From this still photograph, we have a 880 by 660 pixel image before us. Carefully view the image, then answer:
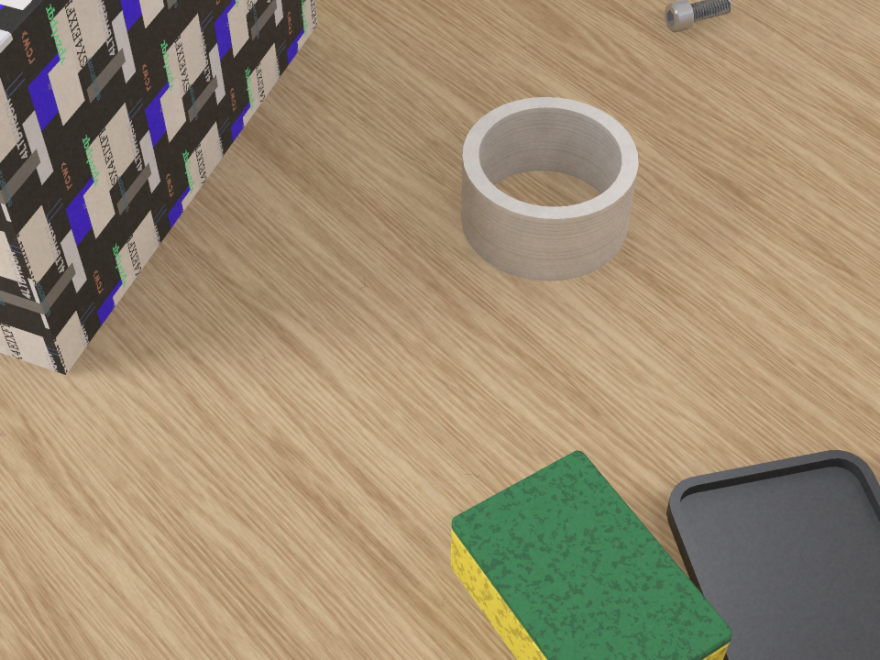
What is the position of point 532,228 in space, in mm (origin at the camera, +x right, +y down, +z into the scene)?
(47, -52, 683)

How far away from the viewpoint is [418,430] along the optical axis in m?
0.651

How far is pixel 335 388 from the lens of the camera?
2.190ft

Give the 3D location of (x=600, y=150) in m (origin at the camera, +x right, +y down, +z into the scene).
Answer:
(0.089, -0.099, 0.733)

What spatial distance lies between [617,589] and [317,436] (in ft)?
0.572

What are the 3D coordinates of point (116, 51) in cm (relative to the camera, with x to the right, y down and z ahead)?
(-15.2, -13.1, 62.6)

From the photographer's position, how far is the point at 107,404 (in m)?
0.661

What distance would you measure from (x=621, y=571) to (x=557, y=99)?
0.289 meters

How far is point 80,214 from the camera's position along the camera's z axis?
2.094ft

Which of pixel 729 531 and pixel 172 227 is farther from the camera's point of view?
pixel 172 227

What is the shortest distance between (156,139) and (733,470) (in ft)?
1.101

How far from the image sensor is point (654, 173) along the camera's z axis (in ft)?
2.509

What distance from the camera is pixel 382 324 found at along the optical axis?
69.4 centimetres

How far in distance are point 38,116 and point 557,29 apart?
1.241 ft

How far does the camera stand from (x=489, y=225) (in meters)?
0.698

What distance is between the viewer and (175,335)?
27.10 inches

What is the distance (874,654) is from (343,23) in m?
0.502

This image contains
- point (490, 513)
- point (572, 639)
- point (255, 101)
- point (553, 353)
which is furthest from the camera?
point (255, 101)

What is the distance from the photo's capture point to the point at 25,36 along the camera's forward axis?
0.554 m

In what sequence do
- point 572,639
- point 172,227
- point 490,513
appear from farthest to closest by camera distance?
point 172,227 → point 490,513 → point 572,639

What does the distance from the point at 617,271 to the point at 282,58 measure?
253 millimetres

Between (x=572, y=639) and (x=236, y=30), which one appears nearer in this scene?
(x=572, y=639)

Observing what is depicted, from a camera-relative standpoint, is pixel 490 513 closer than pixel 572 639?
No
